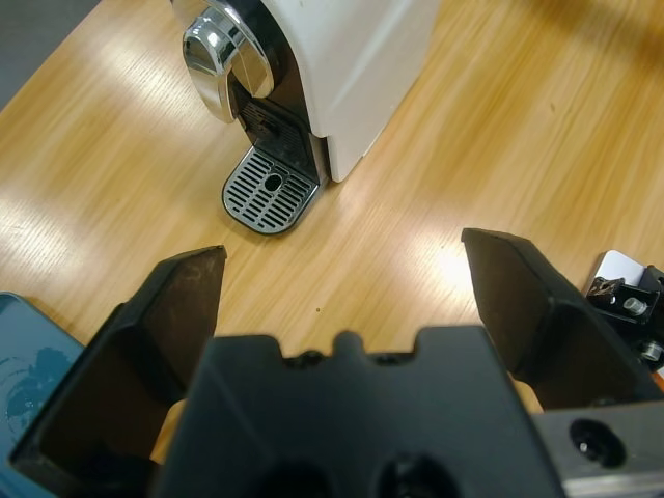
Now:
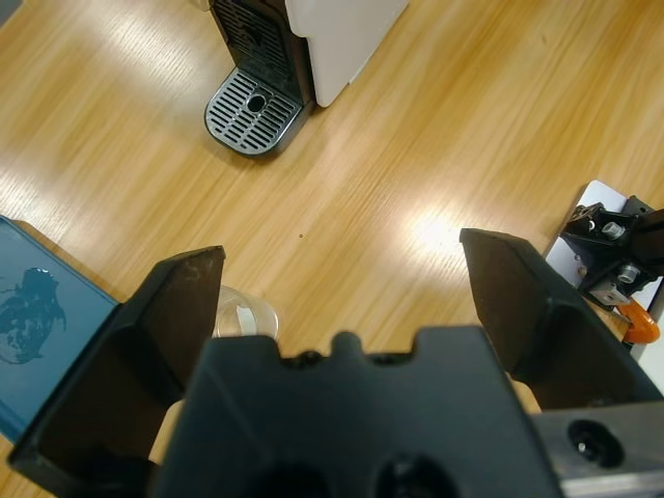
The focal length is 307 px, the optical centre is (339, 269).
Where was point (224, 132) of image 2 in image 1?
[242, 211]
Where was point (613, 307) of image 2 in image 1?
hidden
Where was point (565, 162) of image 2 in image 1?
[581, 230]
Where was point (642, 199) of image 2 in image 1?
[660, 268]
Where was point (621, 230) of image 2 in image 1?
[643, 307]
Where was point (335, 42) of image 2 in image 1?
[352, 129]
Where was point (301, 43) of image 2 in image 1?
[320, 140]
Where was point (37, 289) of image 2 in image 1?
[51, 370]
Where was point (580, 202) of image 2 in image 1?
[599, 273]
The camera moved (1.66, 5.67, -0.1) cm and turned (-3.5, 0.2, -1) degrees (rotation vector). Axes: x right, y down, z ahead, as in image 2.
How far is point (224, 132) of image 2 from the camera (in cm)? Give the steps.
Match in image 1: (242, 211)
Lens distortion: small
Without the rotation = (242, 211) rotated by (3.5, -0.2, 1) degrees = (241, 190)
Disparity in y = 190 - 132 = 58 px
Pixels from centre = 190 - 269 = -79 px
Depth = (focal length * move down - pixels from centre * move ahead) / disparity = (307 * 5.67 - (-79) * (-0.1)) / 58 = (1740.69 - 7.9) / 58 = 1732.79 / 58 = 29.9 cm
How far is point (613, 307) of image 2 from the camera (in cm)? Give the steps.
Match in image 1: hidden, so can't triangulate
Depth ≈ 29.2 cm
